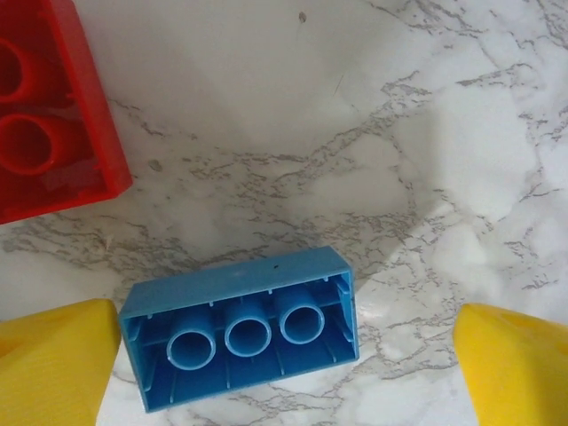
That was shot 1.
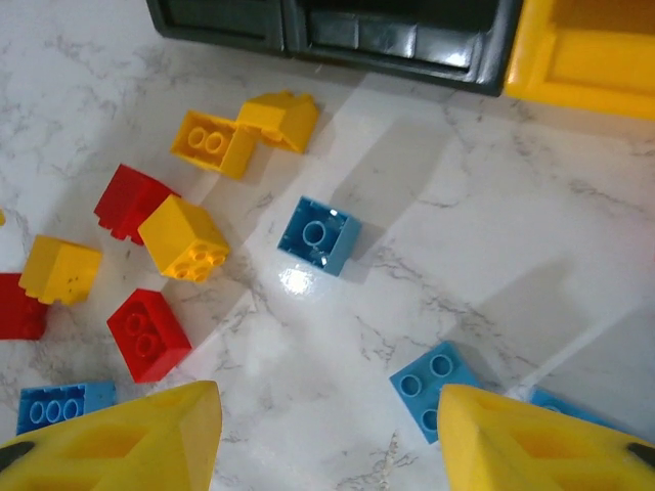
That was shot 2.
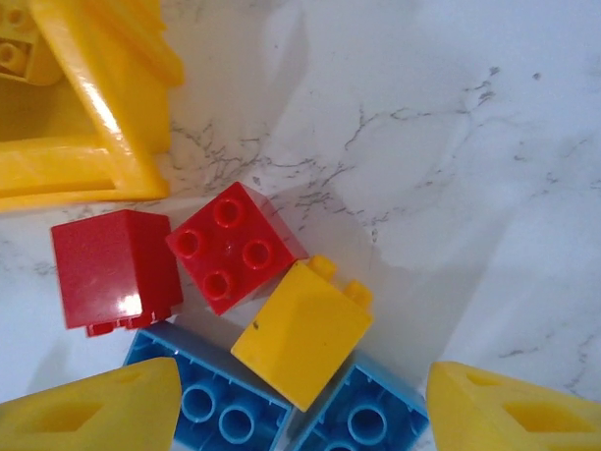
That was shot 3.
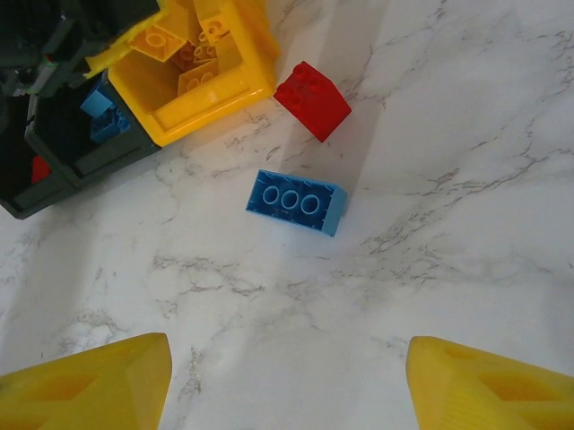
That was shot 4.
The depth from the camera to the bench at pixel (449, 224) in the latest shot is 8.0 inches.
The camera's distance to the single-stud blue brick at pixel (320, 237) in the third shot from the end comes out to 8.5 inches.
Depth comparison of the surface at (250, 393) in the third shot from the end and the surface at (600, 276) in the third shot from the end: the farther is the surface at (250, 393) in the third shot from the end.
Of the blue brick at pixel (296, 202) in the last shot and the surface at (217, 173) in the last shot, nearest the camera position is the blue brick at pixel (296, 202) in the last shot.
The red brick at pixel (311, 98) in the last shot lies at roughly 8.8 inches from the camera.
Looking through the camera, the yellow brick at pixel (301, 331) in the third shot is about 4.9 inches away.
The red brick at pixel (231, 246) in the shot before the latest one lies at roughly 4.8 inches from the camera.
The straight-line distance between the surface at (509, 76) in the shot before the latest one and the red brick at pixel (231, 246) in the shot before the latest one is 4.9 inches.
